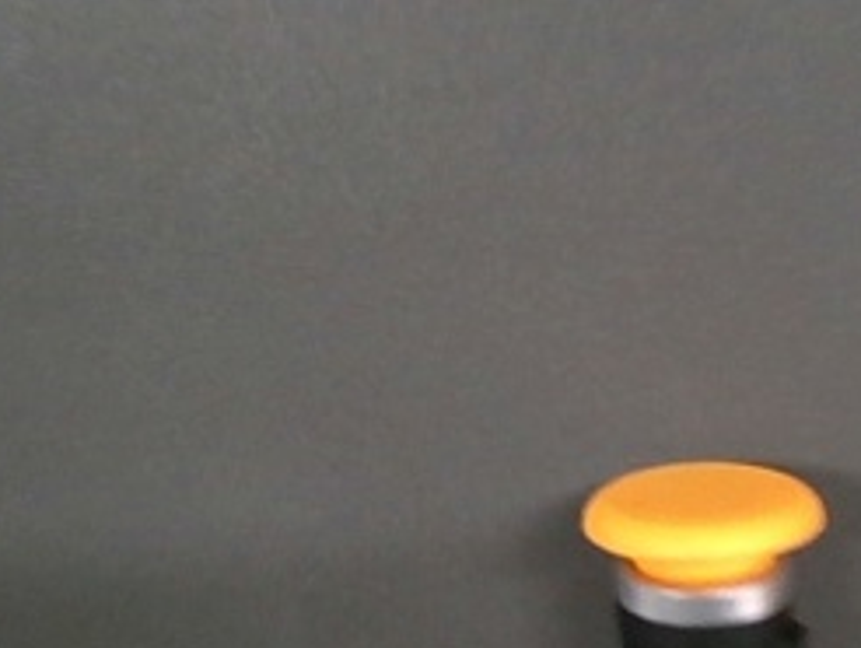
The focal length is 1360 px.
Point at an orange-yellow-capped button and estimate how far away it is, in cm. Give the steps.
Location: (687, 523)
Opposite edges: (582, 525), (824, 525)
Apparent span = 824 - 582 = 242 px
Actual span ~ 4.0 cm
Depth = focal length * actual span / apparent span = 1360 * 4.0 / 242 = 22.5 cm
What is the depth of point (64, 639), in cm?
26.7
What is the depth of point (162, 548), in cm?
26.2
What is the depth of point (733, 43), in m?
0.236
